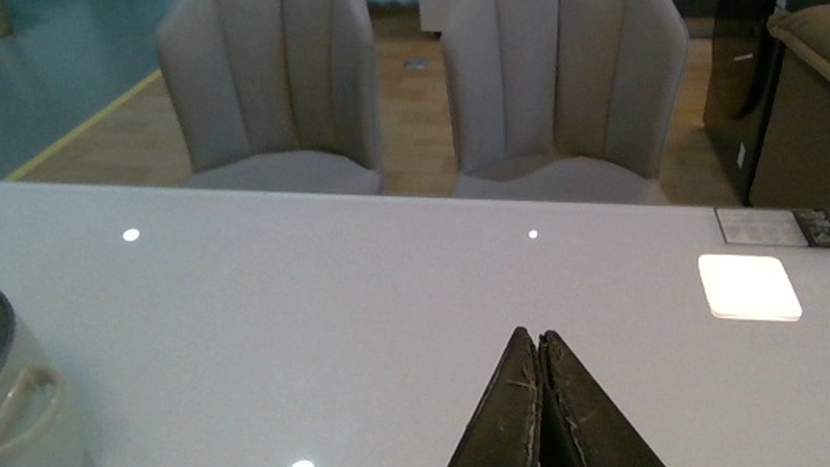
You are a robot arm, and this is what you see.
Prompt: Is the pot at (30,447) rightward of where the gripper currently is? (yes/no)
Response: No

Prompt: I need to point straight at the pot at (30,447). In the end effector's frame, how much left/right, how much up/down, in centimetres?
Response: left by 27.5 / down by 23.5

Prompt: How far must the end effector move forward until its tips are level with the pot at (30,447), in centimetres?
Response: 17.2

